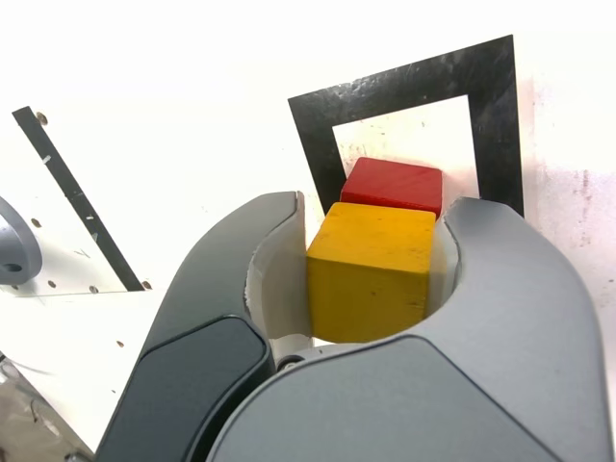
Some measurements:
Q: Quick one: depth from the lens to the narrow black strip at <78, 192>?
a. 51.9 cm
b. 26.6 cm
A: b
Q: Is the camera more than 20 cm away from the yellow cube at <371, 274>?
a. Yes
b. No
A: b
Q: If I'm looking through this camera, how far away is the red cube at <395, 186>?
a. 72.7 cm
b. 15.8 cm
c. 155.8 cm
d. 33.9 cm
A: b
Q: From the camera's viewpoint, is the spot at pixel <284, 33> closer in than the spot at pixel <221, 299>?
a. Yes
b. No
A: b
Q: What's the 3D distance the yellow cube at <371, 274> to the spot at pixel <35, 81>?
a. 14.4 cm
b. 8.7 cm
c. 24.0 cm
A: c
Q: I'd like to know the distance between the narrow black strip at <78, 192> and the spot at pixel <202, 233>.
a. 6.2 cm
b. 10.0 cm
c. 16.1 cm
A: b
